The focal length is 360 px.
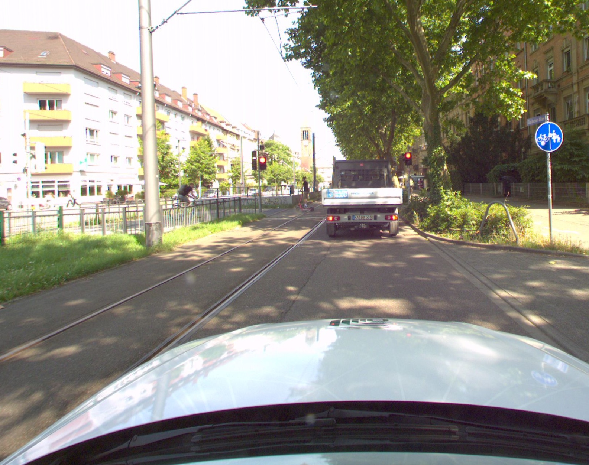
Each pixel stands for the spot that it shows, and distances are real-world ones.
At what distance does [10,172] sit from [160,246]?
144 ft

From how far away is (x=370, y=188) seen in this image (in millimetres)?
10899

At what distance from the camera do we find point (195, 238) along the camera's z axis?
36.1 feet

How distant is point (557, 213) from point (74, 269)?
1417 centimetres

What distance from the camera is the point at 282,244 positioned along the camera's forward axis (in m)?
9.39

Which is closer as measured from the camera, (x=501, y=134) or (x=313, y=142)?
(x=501, y=134)

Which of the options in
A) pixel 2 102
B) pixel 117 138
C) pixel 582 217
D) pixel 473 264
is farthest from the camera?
pixel 117 138

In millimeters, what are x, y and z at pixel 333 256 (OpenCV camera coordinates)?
(869, 475, 7673)

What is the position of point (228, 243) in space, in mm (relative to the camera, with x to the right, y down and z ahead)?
(-1654, 242, 10203)

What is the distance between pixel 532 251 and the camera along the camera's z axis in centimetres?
647

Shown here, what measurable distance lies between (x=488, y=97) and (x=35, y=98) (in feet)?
155

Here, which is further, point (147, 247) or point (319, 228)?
point (319, 228)

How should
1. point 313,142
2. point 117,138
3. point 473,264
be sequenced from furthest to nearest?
1. point 117,138
2. point 313,142
3. point 473,264

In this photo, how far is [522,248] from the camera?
6.64 m

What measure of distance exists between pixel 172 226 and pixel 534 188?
714 inches

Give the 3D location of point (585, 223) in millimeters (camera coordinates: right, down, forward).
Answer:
(8509, -183, 9346)

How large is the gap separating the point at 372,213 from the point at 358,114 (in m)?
12.7

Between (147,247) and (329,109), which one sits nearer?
(147,247)

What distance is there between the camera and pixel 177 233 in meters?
11.6

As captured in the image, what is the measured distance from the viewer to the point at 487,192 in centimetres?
2715

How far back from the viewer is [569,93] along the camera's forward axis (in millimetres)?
21592

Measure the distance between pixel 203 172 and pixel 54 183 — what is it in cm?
1603

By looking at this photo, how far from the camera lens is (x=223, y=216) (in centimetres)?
1634
